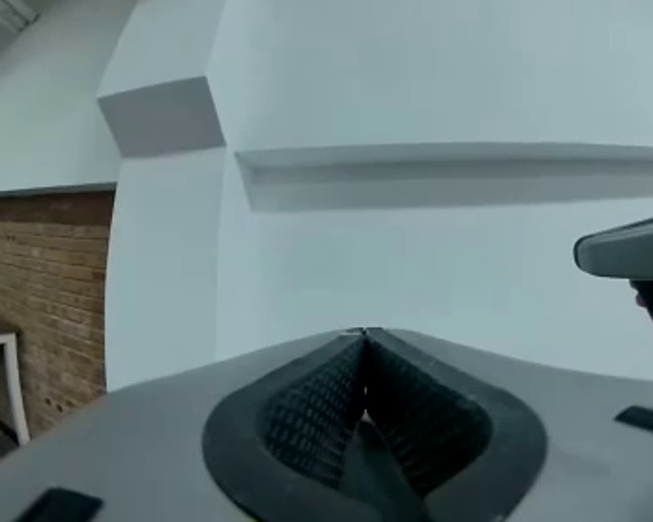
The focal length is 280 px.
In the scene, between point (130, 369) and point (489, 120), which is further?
point (130, 369)

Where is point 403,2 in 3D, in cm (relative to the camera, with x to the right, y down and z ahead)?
(26.0, -92.1, 72.5)

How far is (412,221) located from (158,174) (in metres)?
0.822

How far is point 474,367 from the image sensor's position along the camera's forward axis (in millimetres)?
79

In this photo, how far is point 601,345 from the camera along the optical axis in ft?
2.413

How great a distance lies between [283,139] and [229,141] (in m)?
0.164

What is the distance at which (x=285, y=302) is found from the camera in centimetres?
94.2

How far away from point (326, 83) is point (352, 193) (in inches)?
14.40

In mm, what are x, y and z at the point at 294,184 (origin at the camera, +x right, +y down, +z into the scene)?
(-110, -254, 928)

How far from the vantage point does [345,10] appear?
760 millimetres

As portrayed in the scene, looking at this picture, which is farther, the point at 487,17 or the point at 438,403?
the point at 487,17

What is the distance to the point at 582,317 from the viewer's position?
75.0 cm

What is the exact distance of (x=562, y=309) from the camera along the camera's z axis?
76.5 centimetres

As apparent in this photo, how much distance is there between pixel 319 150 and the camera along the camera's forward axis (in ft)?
2.572

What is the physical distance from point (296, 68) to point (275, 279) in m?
0.700

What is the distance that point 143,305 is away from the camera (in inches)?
32.59

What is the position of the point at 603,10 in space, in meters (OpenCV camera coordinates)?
(1.222, -1.036, 0.570)

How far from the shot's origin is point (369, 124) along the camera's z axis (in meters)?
0.738

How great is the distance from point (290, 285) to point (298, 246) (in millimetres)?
129

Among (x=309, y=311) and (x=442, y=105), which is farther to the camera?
(x=309, y=311)

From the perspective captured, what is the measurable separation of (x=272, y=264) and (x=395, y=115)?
61.4 cm
